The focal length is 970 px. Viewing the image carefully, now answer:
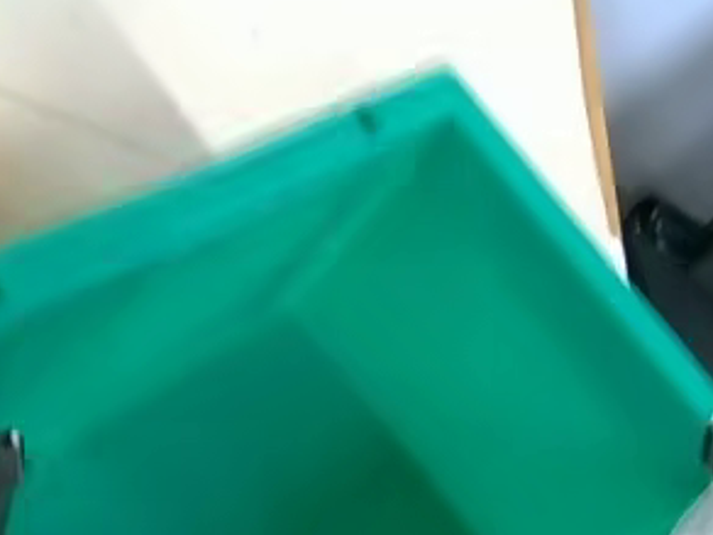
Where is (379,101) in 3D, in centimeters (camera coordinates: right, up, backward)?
(0.4, 3.3, -20.2)

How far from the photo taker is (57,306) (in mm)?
139

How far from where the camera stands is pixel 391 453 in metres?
0.259

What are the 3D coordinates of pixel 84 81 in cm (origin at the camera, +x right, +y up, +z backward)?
(-7.5, 5.1, -27.1)

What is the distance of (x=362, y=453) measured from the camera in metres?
0.254

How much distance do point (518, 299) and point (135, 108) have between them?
0.407ft

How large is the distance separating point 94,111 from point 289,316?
7.8 centimetres

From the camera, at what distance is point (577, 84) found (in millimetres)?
432

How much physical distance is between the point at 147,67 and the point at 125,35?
12 millimetres

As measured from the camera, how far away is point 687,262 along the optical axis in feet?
2.843

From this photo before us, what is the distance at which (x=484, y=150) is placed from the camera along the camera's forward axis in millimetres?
214

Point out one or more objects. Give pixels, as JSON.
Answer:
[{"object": "teal bin", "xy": [169, 282]}]

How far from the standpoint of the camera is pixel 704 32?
2.791 feet

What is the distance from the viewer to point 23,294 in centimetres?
13.3

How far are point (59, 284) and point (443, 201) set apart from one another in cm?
10.8
